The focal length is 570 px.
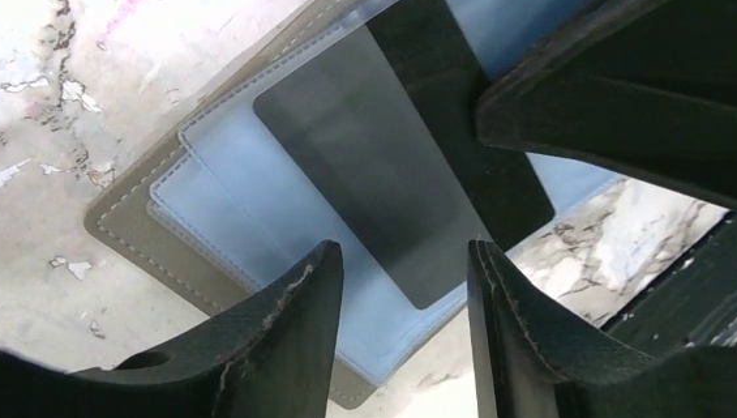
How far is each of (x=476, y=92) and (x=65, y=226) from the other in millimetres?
108

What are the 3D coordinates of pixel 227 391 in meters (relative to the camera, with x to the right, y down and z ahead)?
(-0.015, 0.020, 0.064)

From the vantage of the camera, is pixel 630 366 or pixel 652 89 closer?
pixel 630 366

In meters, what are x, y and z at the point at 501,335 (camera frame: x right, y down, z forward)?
(0.021, 0.019, 0.086)

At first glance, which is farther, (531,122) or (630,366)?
(531,122)

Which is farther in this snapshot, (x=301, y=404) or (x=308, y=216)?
(x=308, y=216)

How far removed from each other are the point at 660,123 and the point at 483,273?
5.6 cm

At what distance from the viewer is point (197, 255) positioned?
157 mm

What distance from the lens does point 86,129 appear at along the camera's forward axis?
137mm

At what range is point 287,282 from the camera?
0.373 ft

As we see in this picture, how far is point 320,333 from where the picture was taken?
11.6 cm

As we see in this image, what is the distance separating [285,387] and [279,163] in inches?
2.78

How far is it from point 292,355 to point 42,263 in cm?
8.5

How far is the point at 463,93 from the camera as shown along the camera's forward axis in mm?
151

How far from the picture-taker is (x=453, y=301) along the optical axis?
183 mm

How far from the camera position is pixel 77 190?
141 millimetres

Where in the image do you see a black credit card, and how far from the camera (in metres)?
[398,150], 0.153 metres

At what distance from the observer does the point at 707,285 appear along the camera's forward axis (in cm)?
24.0
